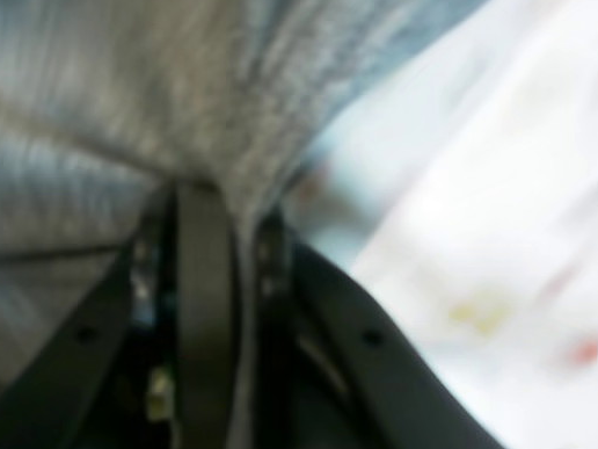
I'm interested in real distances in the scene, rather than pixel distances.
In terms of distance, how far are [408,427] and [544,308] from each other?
107 mm

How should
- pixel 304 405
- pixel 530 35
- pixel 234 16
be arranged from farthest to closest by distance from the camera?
pixel 530 35
pixel 234 16
pixel 304 405

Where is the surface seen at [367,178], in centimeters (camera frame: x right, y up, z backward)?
(1.6, 1.1, -16.0)

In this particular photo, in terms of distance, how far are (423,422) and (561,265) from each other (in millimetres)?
107

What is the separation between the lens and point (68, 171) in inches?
4.96

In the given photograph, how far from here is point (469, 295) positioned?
16.2 cm

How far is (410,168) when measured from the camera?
0.161 metres

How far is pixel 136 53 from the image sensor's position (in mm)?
127

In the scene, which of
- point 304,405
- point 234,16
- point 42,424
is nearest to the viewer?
point 42,424

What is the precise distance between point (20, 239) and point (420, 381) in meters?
0.090

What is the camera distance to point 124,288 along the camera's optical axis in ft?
0.298

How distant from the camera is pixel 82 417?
0.066 metres

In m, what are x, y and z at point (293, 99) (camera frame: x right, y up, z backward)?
(-0.002, 0.024, -0.126)

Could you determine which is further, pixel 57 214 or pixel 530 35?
pixel 530 35

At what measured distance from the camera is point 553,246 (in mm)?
162

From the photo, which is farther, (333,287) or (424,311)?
(424,311)

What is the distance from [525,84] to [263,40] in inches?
2.74

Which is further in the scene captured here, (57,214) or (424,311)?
(424,311)

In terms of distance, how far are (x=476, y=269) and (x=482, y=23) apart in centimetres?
5.8

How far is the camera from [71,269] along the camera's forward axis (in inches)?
5.07

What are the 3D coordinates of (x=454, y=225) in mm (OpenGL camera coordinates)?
(37, -1, -162)

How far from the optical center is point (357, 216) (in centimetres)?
16.0

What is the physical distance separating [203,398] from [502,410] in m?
0.099
